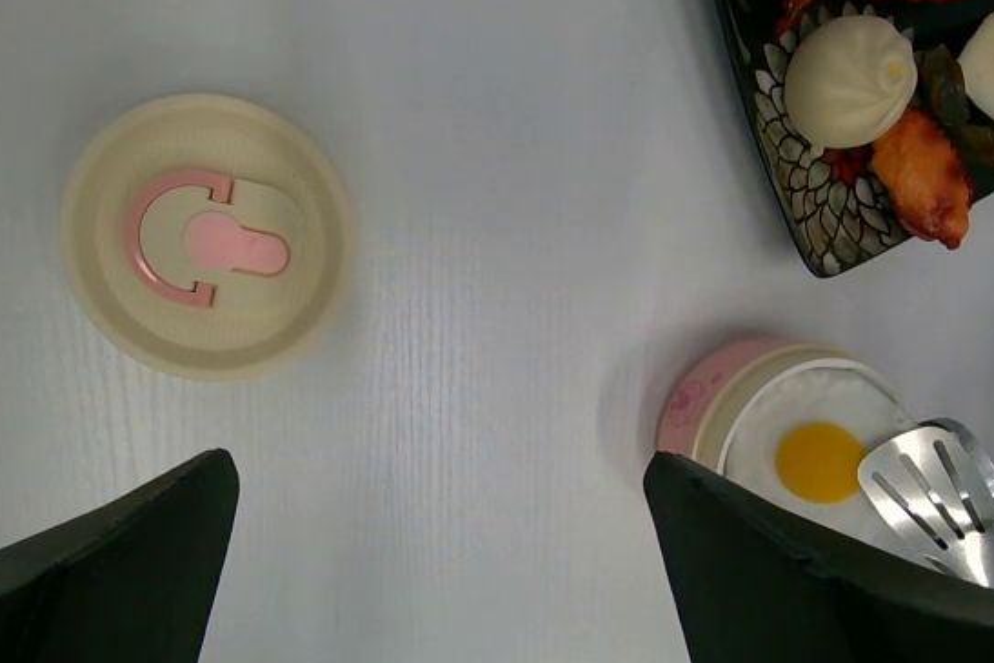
From the camera's view, to catch the lid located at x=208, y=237 before it topples sideways into the egg located at x=805, y=435, put the support on its right or left side?

right

Should I tell a person facing the camera to turn to their right from the egg located at x=805, y=435 to find the lid?

yes

